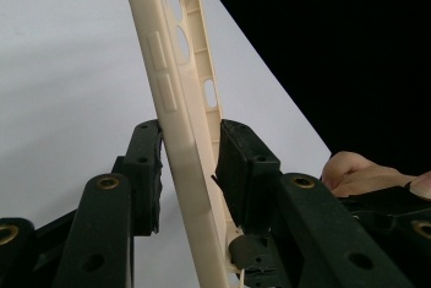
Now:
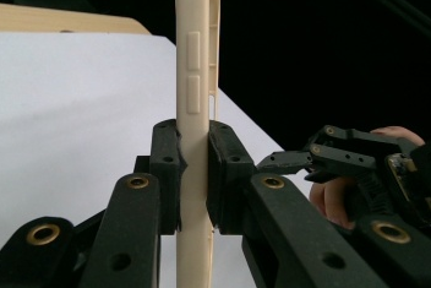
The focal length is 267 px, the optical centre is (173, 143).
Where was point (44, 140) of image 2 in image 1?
[26, 59]
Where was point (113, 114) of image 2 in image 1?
[111, 38]
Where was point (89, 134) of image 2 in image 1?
[81, 58]
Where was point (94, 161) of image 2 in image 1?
[84, 90]
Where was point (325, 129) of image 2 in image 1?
moved
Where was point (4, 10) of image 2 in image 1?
out of view
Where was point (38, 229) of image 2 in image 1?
on the gripper
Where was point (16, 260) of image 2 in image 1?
on the gripper
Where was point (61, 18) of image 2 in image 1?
out of view
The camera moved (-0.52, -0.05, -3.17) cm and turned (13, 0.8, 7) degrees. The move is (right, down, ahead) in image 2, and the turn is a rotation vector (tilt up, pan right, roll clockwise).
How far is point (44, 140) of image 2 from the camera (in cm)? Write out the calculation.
Same point in image 1: (26, 59)
Lens distortion: small
With the camera's turn undone = (26, 59) rotated by (-13, -0.8, -7) degrees = (21, 140)
Shift in x = 21 − 44 = -23 px
Pixels from centre = 21 − 173 = -152 px
Depth = (focal length × move right − pixels from centre × move ahead) ÷ shift = (267 × (-0.52) − (-152) × (-3.17)) ÷ (-23) = (-138.84 − 481.84) ÷ (-23) = -620.68 ÷ (-23) = 27.0 cm
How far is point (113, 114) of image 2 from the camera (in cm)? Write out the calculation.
Same point in image 1: (111, 38)
Lens distortion: small
With the camera's turn undone = (111, 38) rotated by (-13, -0.8, -7) degrees = (103, 111)
Shift in x = 103 − 113 = -10 px
Pixels from centre = 103 − 173 = -70 px
Depth = (focal length × move right − pixels from centre × move ahead) ÷ shift = (267 × (-0.52) − (-70) × (-3.17)) ÷ (-10) = (-138.84 − 221.9) ÷ (-10) = -360.74 ÷ (-10) = 36.1 cm
